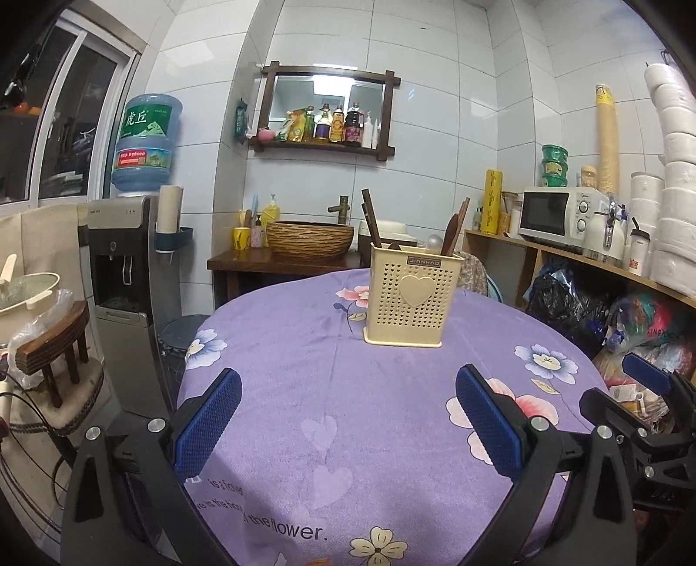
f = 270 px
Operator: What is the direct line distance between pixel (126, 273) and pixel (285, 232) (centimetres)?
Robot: 64.0 cm
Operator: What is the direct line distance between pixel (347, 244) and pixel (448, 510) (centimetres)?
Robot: 102.3 cm
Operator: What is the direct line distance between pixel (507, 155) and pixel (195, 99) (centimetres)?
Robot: 167.2 cm
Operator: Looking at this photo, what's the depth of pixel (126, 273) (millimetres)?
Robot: 710 mm
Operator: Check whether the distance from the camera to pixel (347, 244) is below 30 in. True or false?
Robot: false
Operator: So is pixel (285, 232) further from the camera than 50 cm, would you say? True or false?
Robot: true
